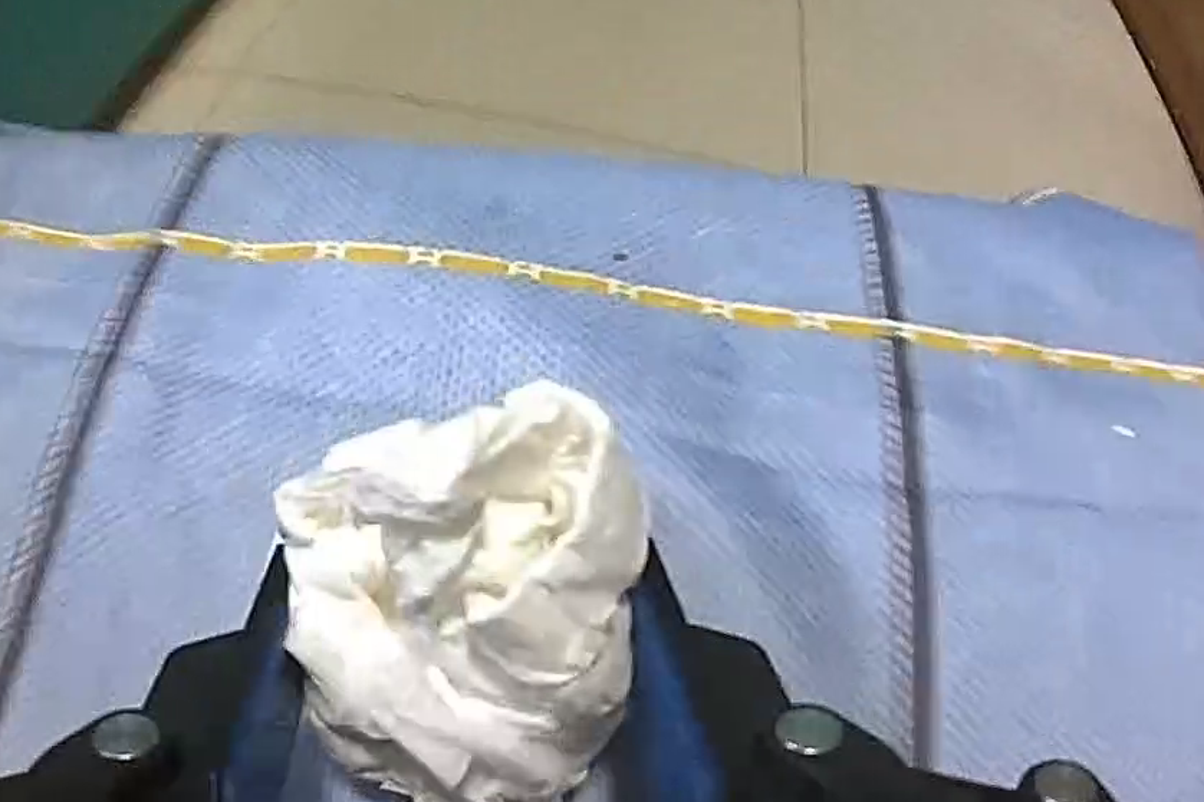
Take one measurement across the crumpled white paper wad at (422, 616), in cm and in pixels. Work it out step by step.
True size ≈ 4.2 cm
Edge pixels: (289, 625), (629, 603)
Size in pixels = √((629 − 289)² + (625 − 603)²) = 341 px
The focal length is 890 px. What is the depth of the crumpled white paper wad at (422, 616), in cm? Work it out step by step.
Depth = focal length × true size ÷ size in pixels = 890 × 4.2 ÷ 341 = 11.0 cm
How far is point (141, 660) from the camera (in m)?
0.139
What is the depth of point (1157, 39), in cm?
100.9
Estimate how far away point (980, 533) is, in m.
0.147
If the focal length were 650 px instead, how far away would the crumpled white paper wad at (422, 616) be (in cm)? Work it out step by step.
Depth = focal length × true size ÷ size in pixels = 650 × 4.2 ÷ 341 = 8.0 cm
